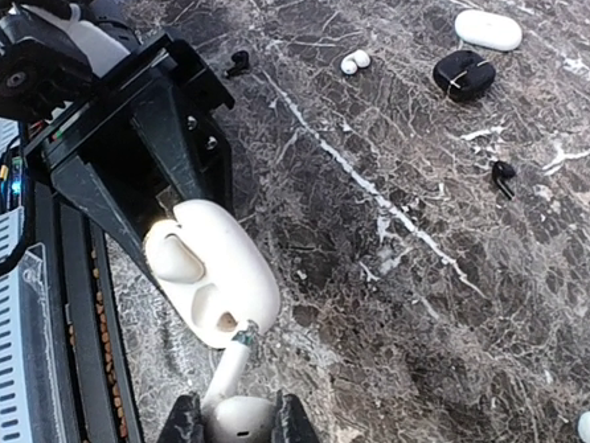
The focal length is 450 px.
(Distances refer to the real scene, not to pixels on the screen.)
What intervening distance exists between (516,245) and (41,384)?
0.359 metres

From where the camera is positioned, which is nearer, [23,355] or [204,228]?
[204,228]

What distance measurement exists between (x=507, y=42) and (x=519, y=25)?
56 millimetres

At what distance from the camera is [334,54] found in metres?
0.414

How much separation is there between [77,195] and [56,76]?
0.189 ft

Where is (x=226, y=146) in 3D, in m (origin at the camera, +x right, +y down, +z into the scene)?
(-0.034, -0.037, 0.221)

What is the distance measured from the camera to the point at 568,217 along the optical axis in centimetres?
30.0

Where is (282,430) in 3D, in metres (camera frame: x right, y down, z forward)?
(-0.001, 0.040, 0.080)

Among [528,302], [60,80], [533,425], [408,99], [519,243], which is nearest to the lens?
[60,80]

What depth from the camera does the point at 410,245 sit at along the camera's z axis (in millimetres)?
310

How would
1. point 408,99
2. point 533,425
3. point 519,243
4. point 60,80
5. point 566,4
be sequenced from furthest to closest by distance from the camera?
point 566,4 > point 408,99 > point 519,243 > point 533,425 > point 60,80

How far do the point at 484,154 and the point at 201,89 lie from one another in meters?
0.234

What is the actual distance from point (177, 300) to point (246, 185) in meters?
0.202

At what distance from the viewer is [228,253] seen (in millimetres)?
144

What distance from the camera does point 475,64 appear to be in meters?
0.355

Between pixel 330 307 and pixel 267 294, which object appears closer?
pixel 267 294

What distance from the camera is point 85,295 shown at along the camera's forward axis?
0.326 metres

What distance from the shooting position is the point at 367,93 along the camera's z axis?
384 mm

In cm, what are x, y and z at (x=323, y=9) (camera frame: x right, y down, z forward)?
(3.5, -22.6, 45.2)

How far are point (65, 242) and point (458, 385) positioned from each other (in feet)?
1.061

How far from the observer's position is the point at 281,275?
0.314 meters

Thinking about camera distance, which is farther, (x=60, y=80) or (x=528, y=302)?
(x=528, y=302)

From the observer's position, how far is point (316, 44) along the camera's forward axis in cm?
42.6
